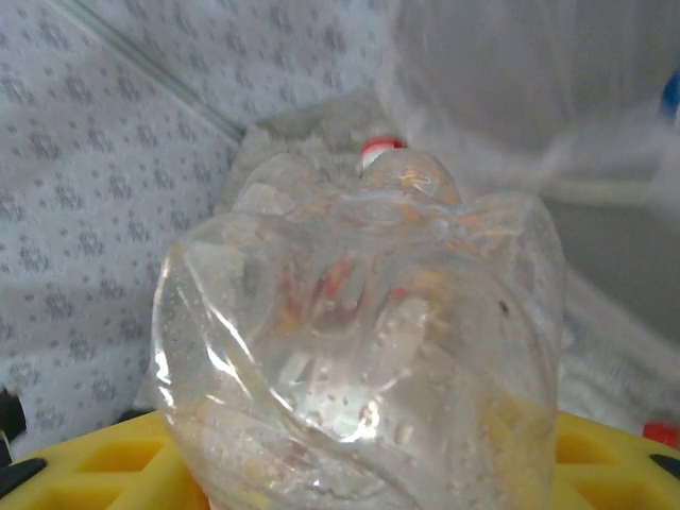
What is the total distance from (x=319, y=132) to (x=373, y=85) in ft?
0.39

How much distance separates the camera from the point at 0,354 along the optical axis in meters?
0.63

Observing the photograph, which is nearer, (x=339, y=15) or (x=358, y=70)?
(x=339, y=15)

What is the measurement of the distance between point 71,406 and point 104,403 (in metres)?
0.05

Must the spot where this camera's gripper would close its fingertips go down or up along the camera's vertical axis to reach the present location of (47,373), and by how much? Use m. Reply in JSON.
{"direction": "down", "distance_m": 0.160}

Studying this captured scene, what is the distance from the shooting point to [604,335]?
0.34 m

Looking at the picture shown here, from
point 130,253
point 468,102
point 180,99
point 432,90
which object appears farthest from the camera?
point 180,99

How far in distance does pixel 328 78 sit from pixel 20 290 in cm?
60.7

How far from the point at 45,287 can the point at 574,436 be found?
0.80 meters

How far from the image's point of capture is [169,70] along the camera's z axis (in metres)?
0.80

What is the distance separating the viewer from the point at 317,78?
0.71 metres

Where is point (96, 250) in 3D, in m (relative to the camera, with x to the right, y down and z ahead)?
(-0.436, -0.009, 0.733)

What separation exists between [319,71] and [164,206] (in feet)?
1.32

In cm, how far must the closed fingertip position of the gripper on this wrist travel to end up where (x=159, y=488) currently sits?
4.4

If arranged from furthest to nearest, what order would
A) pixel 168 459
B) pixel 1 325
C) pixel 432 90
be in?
1. pixel 1 325
2. pixel 432 90
3. pixel 168 459

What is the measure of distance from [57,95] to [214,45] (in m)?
0.27

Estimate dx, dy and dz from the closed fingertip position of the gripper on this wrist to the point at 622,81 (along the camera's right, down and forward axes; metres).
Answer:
(0.217, -0.171, 0.226)

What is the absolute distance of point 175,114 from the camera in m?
0.84

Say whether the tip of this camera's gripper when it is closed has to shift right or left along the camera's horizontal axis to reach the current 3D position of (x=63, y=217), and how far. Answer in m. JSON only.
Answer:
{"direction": "left", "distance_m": 0.470}

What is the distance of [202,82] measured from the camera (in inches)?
32.28

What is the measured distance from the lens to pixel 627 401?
1.024 ft

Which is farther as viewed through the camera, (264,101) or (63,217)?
(264,101)

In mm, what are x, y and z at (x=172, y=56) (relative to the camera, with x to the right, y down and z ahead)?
(-317, -374, 773)

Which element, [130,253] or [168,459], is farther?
[130,253]

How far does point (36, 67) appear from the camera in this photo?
2.165 feet

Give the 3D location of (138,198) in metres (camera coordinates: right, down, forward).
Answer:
(-0.387, -0.109, 0.787)

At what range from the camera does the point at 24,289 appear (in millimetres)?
655
